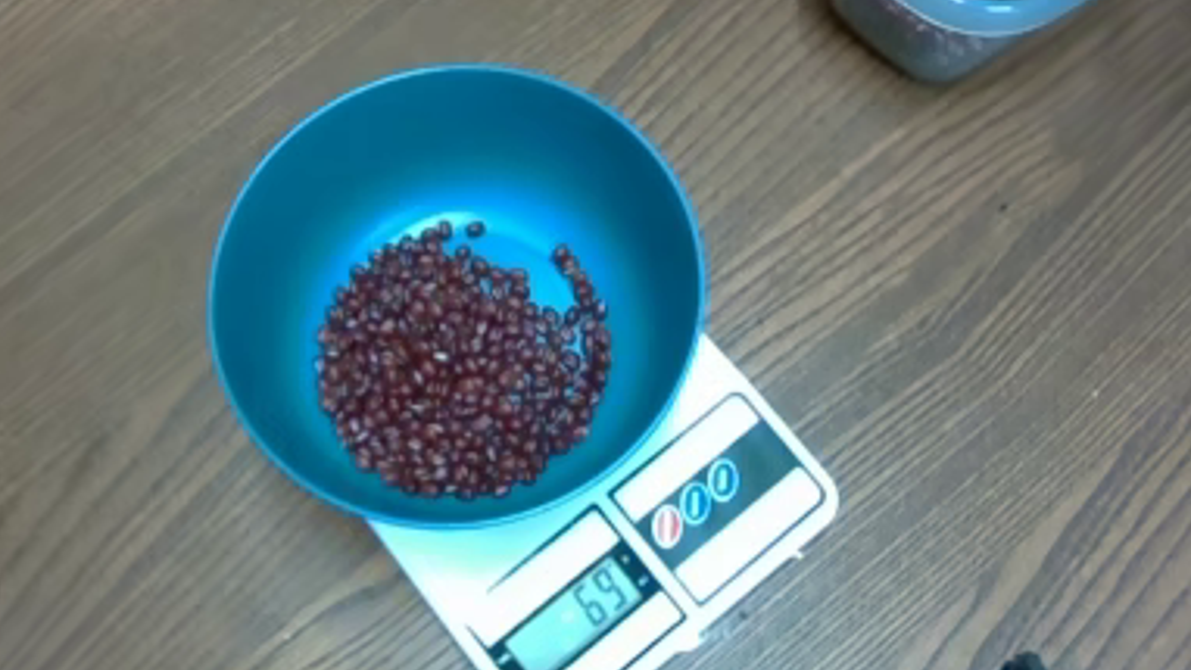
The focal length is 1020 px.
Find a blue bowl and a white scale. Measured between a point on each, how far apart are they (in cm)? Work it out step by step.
Blue bowl: at (453, 144), depth ≈ 39.4 cm
White scale: at (578, 590), depth ≈ 38.7 cm
Offset in the image plane ≈ 17.8 cm
Depth offset = 39.4 - 38.7 = 0.7 cm
Total distance = sqrt(offset in the image plane^2 + depth offset^2) = sqrt(17.8^2 + 0.7^2) = 17.8 cm
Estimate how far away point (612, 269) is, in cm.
39.7
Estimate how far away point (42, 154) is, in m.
0.487
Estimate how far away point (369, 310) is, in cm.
39.2
